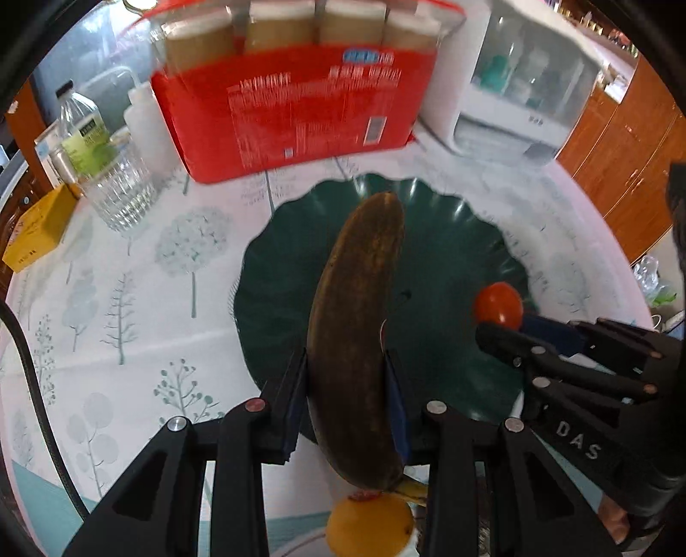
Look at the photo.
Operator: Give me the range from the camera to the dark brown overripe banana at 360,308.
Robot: About 11 centimetres from the camera.
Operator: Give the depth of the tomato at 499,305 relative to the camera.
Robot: It's 14 centimetres away.
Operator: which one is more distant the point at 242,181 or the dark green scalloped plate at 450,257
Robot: The point at 242,181 is farther.
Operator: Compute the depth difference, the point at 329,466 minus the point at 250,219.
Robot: Just about -9 centimetres.
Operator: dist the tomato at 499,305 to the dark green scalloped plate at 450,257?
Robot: roughly 9 centimetres
